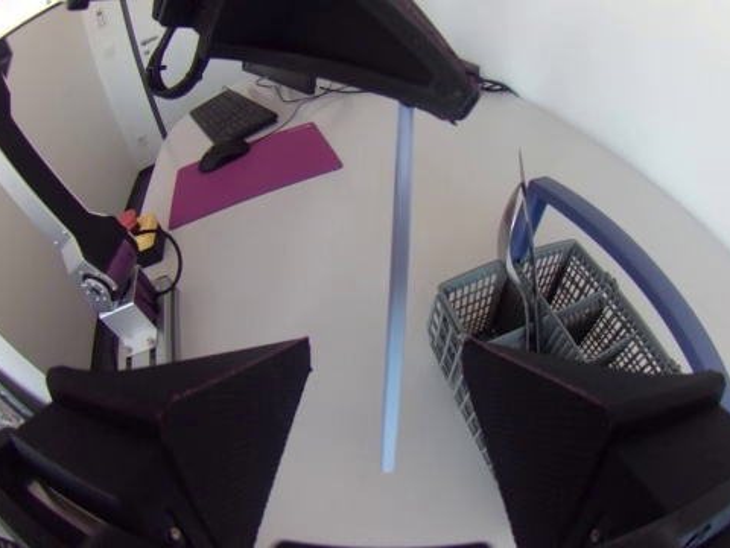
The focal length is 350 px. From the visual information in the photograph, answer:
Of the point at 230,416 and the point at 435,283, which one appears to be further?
the point at 435,283

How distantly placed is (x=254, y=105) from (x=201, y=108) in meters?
0.29

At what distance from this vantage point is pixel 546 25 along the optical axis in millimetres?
590

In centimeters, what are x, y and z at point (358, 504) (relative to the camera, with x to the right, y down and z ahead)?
(-1.0, 20.9, 26.4)

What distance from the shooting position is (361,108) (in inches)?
31.74

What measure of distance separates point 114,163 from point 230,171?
204.1 centimetres

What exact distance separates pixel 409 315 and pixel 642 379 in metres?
0.35

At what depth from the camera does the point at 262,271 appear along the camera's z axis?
1.534ft

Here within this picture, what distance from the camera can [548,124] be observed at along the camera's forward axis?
2.244ft

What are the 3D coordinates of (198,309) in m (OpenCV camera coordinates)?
(-0.229, 0.051, 0.435)

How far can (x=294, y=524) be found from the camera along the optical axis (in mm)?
254

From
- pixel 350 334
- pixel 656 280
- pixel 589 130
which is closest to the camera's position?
pixel 656 280

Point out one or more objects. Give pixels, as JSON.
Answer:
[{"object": "long blue cutlery handle", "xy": [396, 289]}, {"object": "basket", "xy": [557, 305]}]

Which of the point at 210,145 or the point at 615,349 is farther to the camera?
the point at 210,145

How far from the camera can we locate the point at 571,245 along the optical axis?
0.28 m

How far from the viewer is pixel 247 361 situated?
0.252 feet

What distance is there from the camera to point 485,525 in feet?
0.76
